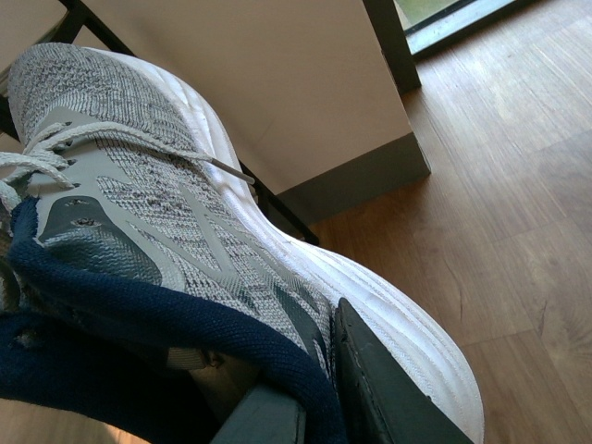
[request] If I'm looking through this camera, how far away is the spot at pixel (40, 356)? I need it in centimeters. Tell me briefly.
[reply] 9 cm or so.
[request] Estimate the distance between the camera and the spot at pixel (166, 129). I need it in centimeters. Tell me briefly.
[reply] Estimated at 14 cm.
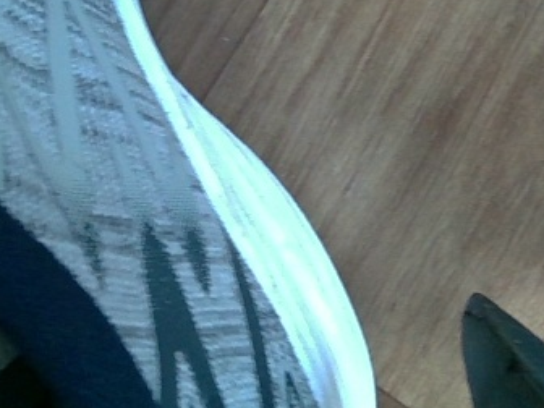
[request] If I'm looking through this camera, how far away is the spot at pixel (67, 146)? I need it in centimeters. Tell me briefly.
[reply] 7 cm or so.
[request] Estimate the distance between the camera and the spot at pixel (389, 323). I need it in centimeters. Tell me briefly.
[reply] Estimated at 15 cm.
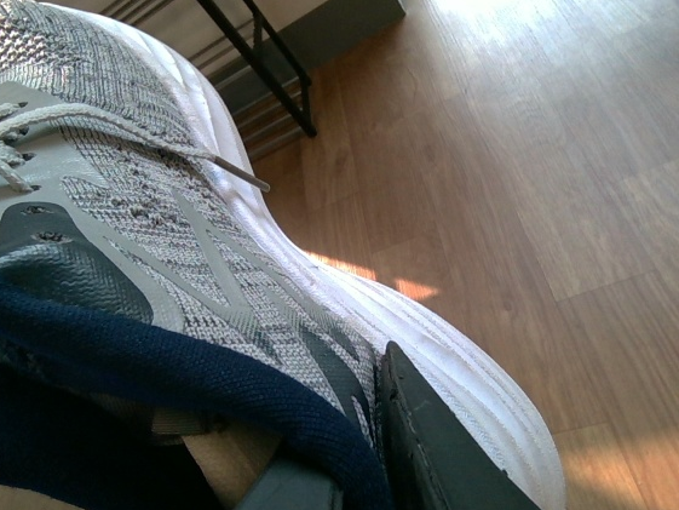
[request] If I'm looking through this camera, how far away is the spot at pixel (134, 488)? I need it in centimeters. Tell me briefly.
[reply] 10 cm or so.
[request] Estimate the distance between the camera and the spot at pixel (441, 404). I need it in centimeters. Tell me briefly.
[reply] Estimated at 8 cm.
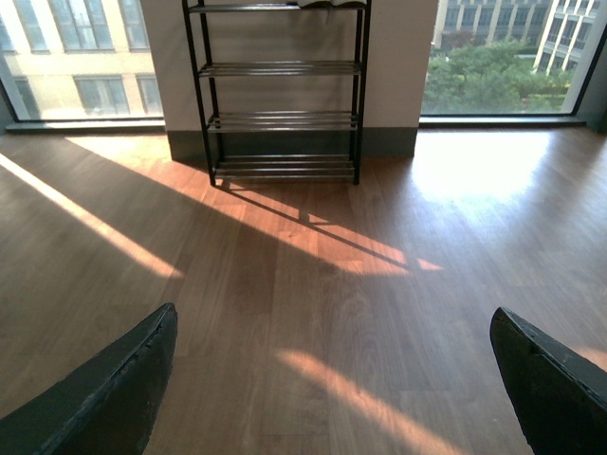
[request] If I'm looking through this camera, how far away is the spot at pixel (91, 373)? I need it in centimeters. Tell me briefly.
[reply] 7 cm or so.
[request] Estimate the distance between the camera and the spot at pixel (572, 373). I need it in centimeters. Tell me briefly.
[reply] Estimated at 7 cm.
